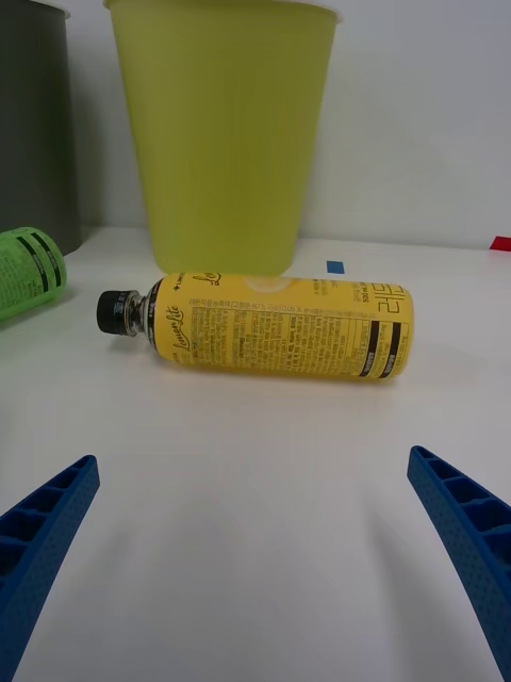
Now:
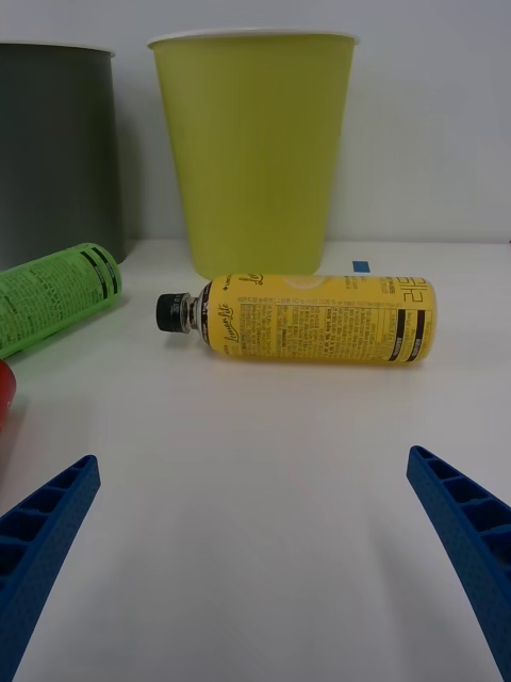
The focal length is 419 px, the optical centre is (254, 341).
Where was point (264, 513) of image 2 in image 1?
[200, 566]
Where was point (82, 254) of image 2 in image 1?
[18, 239]
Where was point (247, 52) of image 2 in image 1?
[214, 17]
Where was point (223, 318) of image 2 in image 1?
[171, 322]
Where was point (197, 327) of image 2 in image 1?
[144, 330]
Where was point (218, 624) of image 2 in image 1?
out of view
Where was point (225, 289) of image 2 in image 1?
[175, 289]
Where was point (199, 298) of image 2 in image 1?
[147, 298]
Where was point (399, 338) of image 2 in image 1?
[371, 353]
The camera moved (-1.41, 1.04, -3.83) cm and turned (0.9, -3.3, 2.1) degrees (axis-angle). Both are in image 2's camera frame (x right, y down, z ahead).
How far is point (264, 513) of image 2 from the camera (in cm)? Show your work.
Same point in image 1: (200, 566)
Lens distortion: small
Corrected for the turn = (200, 566) rotated by (-0.9, 3.3, -2.1) degrees = (232, 575)
Shift in y = 575 - 513 = 62 px
Pixels from centre = 575 - 341 = 234 px
Depth = (focal length * move down - pixels from centre * move ahead) / shift = (419 * 1.04 - 234 * (-3.83)) / 62 = (435.76 - (-896.22)) / 62 = 1331.98 / 62 = 21.5 cm
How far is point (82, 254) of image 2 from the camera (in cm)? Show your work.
Same point in image 1: (18, 239)
Lens distortion: small
Corrected for the turn = (18, 239) rotated by (-0.9, 3.3, -2.1) degrees = (46, 257)
Shift in x = 46 - 82 = -36 px
Pixels from centre = 46 - 254 = -208 px
Depth = (focal length * move right - pixels from centre * move ahead) / shift = (419 * (-1.41) - (-208) * (-3.83)) / (-36) = (-590.79 - 796.64) / (-36) = -1387.43 / (-36) = 38.5 cm
